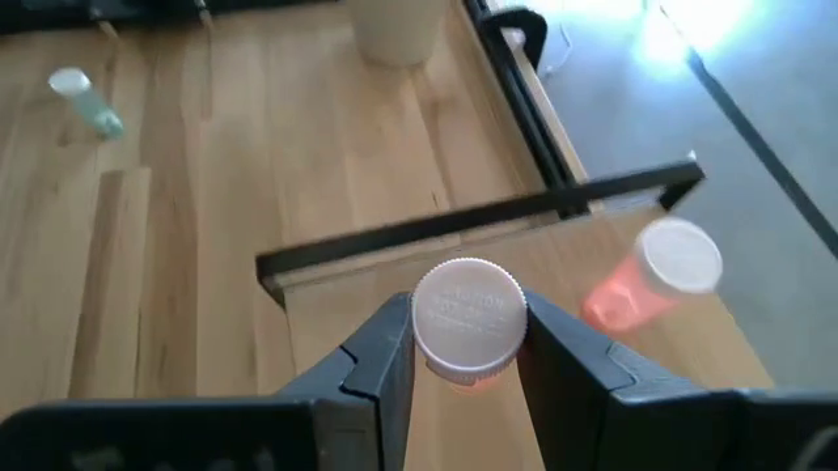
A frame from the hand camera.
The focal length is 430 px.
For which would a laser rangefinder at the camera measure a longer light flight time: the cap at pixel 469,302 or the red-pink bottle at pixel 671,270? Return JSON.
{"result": "the red-pink bottle"}
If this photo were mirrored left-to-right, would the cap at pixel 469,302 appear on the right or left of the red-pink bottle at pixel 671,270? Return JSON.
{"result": "right"}
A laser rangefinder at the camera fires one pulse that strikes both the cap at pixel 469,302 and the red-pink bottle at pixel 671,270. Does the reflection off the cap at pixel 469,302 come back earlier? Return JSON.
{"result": "yes"}
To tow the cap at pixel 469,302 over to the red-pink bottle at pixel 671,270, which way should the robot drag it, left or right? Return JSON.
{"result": "right"}
